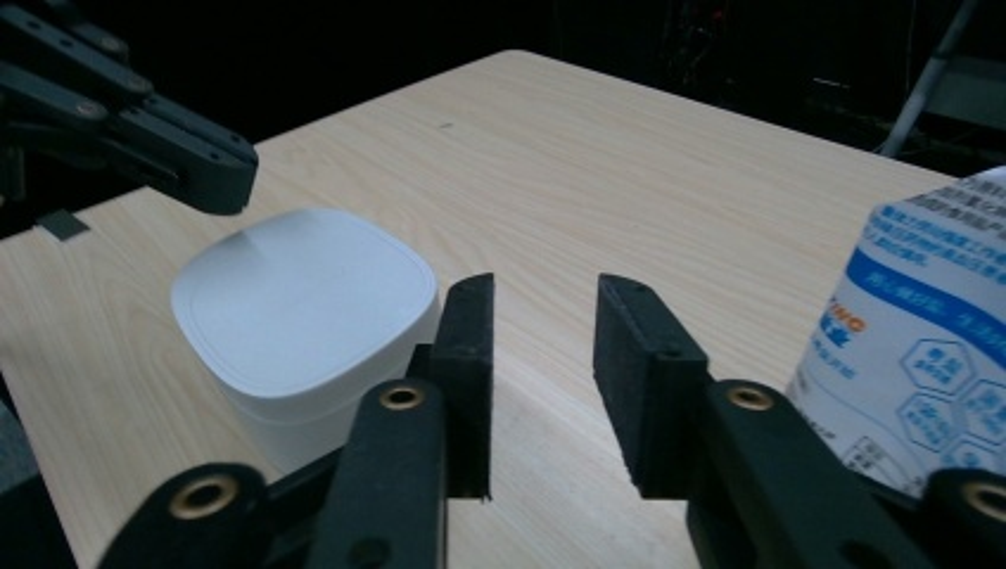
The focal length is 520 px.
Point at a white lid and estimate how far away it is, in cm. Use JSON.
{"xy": [297, 299], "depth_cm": 16.6}
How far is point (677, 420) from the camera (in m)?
0.08
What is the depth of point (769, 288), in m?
0.33
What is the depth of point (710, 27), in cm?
178.1
